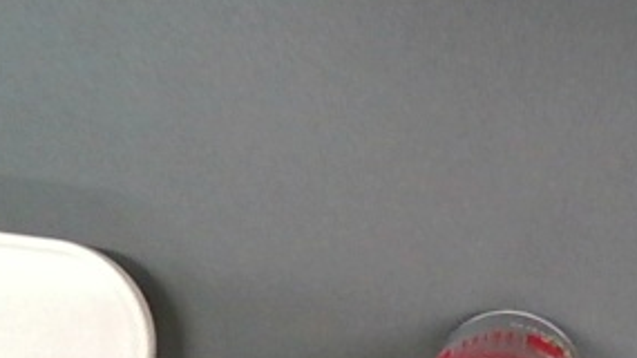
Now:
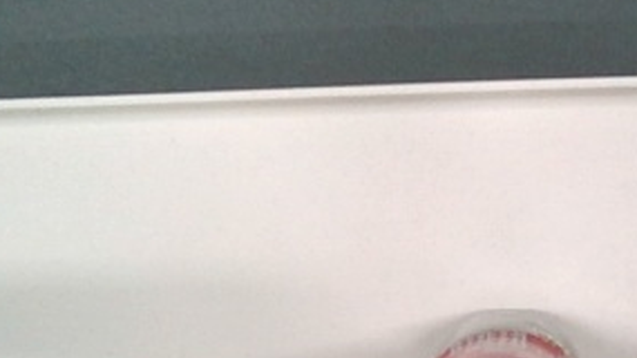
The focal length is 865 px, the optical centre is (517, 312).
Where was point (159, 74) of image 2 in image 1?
out of view
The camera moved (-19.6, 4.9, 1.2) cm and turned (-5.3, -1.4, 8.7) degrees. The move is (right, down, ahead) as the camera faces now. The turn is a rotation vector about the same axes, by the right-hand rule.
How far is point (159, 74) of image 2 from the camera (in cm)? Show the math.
In image 1: out of view, so can't triangulate
Depth by eye: about 28.1 cm
